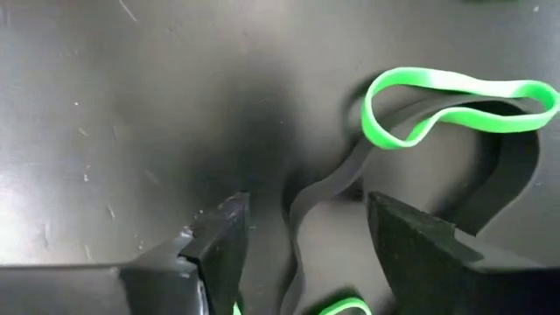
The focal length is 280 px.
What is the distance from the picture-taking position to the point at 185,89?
3.94 inches

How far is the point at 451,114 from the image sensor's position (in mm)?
102

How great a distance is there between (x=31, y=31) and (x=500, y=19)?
0.163 m

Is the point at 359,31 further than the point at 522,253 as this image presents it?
No

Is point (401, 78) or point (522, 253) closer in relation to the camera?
point (401, 78)

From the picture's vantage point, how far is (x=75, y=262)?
0.109 m

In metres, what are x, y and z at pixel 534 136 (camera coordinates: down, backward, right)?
(-0.008, -0.110, 0.101)

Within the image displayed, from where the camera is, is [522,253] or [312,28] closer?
[312,28]

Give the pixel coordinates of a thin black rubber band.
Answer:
(319, 197)

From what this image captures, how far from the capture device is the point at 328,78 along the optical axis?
103 mm

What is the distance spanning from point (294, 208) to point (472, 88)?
79 mm

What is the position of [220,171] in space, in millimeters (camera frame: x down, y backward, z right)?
(5, -107, -21)

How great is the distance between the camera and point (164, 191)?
0.350ft

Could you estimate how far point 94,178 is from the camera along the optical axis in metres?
0.104

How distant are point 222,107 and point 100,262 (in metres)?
0.077

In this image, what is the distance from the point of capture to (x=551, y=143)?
0.377ft

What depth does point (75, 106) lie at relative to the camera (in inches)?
3.87

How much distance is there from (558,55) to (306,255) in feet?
0.406
